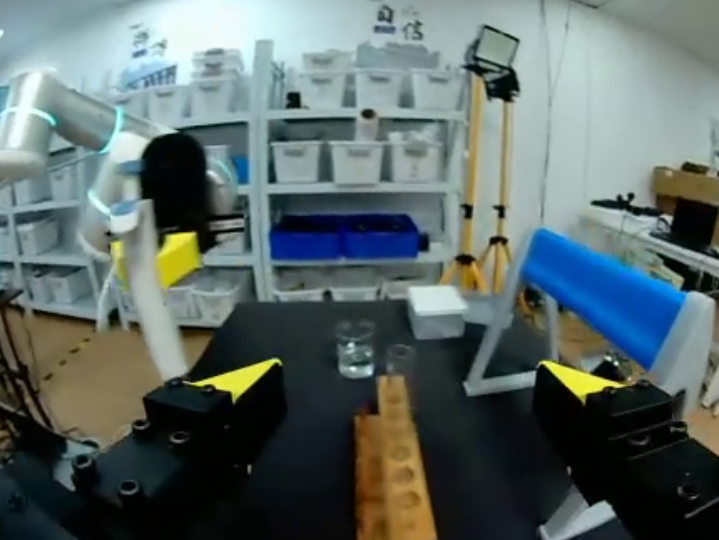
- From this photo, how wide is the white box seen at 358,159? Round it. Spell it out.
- twenty-six centimetres
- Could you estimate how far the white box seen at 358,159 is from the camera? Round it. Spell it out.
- one hundred eighty centimetres
